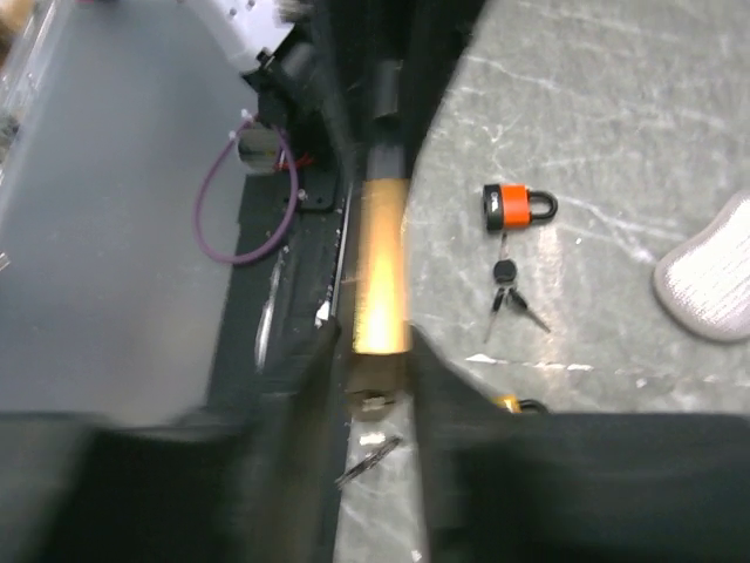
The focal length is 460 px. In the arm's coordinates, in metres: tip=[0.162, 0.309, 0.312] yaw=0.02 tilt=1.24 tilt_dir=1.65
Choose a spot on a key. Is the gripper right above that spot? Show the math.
Key: at (513, 296)
Spot straight below the gripper: (437, 412)
Error right in the image ≈ 0.077 m
Error up in the image ≈ 0.105 m
Image right, in the arm's axes = (cos(yaw), sin(yaw)) = (cos(0.02), sin(0.02)) = (1.000, 0.020)
Image up, in the arm's axes = (-sin(yaw), cos(yaw)) = (-0.020, 1.000)
Move = error right × image right + error up × image up = 0.077 × (1.000, 0.020) + 0.105 × (-0.020, 1.000) = (0.075, 0.107) m
Goal = tip + move = (0.162, 0.309) + (0.075, 0.107) = (0.237, 0.416) m
Length of the move = √(0.075² + 0.107²) = 0.131 m
Lined up (within 0.02 m)? 0.131 ≥ 0.02, so no
